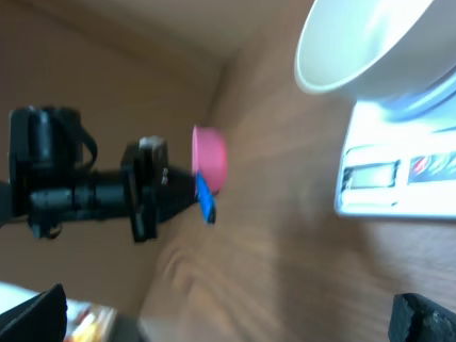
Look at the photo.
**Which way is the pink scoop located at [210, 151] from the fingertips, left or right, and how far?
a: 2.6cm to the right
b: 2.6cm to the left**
b

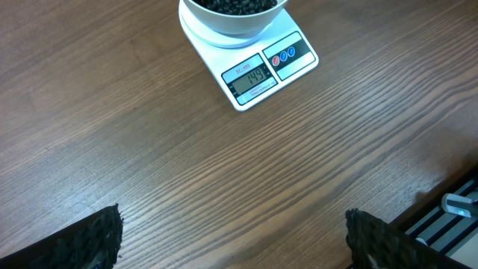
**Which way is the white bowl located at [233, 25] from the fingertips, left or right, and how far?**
0.8cm to the left

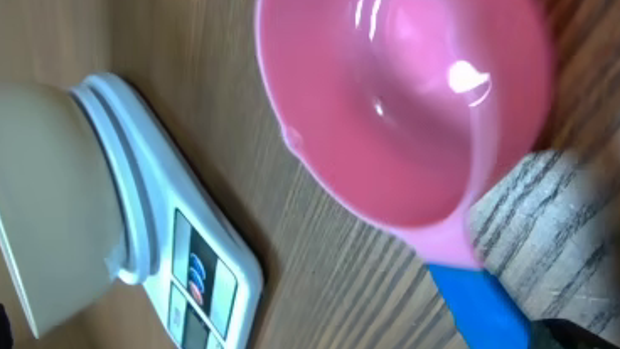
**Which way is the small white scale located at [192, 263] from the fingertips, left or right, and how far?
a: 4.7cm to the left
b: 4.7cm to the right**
a

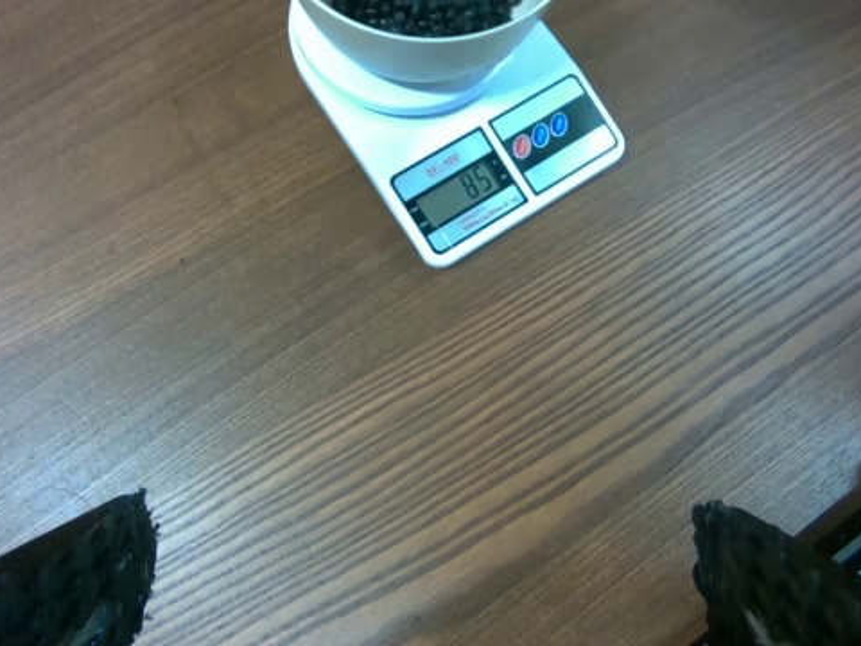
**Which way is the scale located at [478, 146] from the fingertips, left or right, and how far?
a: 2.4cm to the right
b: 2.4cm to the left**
a

